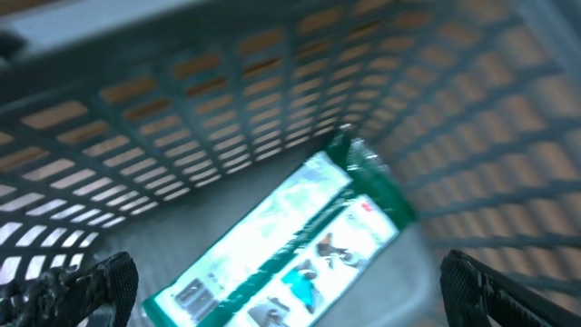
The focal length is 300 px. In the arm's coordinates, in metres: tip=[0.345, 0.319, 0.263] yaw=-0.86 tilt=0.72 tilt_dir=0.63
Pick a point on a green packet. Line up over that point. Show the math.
Green packet: pixel (273, 273)
Where the gripper would land: (275, 251)
Error right in the image ≈ -0.002 m
Error up in the image ≈ -0.024 m
Image right, in the arm's axes = (cos(yaw), sin(yaw)) = (cos(-0.86), sin(-0.86)) = (0.652, -0.758)
Image up, in the arm's axes = (-sin(yaw), cos(yaw)) = (0.758, 0.652)
Move = error right × image right + error up × image up = -0.002 × (0.652, -0.758) + (-0.024) × (0.758, 0.652) = (-0.019, -0.014) m
Target = tip + move = (0.345, 0.319) + (-0.019, -0.014) = (0.326, 0.305) m
Length of the move = √((-0.019)² + (-0.014)²) = 0.024 m
Lined up already (within 0.02 m)? 0.024 ≥ 0.02, so no
